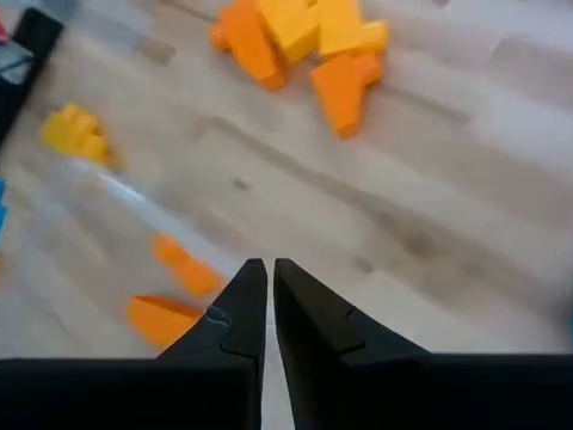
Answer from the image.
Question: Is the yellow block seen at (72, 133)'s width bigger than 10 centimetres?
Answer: Nope.

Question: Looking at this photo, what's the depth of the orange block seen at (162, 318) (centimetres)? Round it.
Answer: ~37 centimetres.

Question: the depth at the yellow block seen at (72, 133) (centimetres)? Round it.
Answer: ~47 centimetres.

